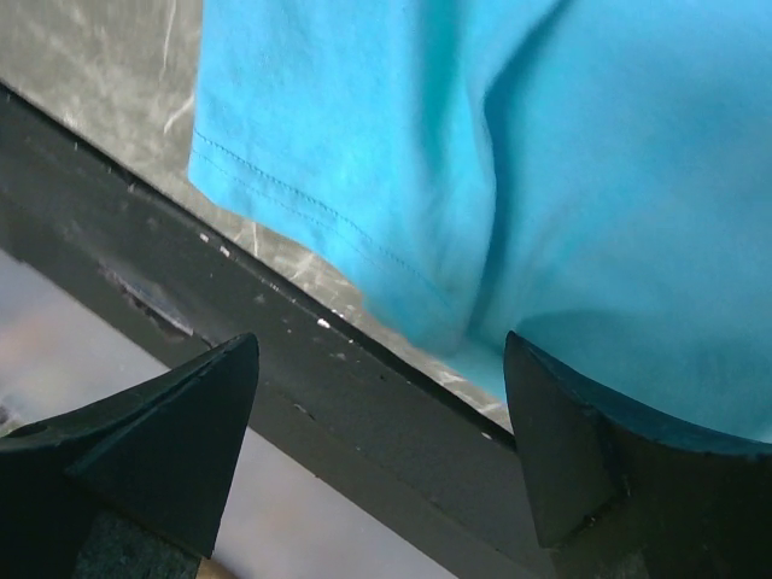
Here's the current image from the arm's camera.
What's the spacing between the jaw tips and the cloth at pixel <545, 169>? Measure in m. Leave out the unit.
Answer:
0.071
